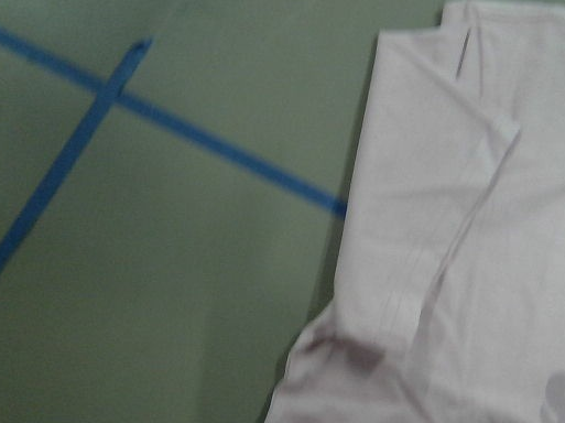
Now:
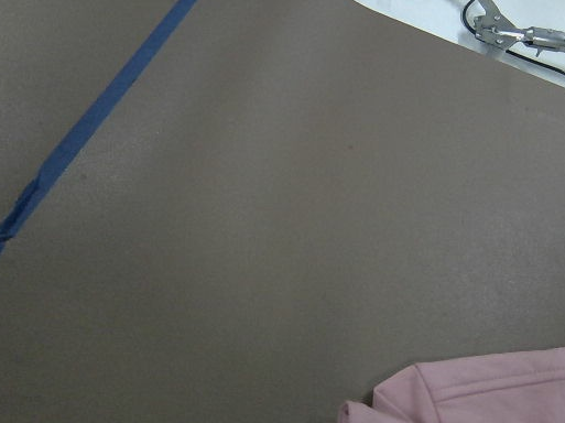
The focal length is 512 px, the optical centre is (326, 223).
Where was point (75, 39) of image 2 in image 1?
out of view
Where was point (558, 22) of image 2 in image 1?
out of view
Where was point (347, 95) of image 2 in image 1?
out of view
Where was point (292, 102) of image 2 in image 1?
out of view
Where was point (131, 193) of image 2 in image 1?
out of view
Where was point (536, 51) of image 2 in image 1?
out of view
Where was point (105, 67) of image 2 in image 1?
out of view
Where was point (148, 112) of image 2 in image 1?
out of view
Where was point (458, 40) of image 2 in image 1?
out of view
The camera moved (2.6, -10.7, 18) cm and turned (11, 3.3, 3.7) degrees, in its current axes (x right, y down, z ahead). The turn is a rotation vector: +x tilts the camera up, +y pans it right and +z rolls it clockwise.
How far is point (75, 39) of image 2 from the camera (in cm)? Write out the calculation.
Same point in image 1: out of view, so can't triangulate
Depth ~ 26.9 cm
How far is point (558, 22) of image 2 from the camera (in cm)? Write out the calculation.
Same point in image 1: out of view, so can't triangulate
Depth ~ 55.7 cm
